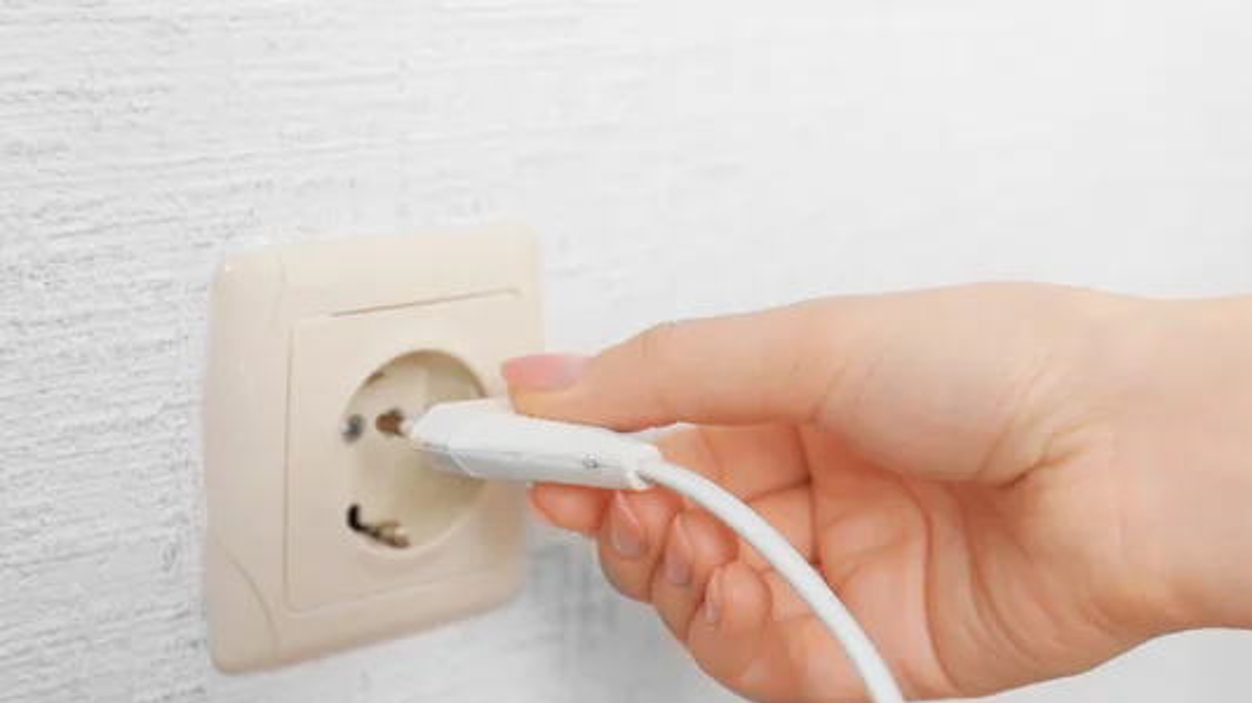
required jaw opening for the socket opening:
1.6 in
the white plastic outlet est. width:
3.4 in
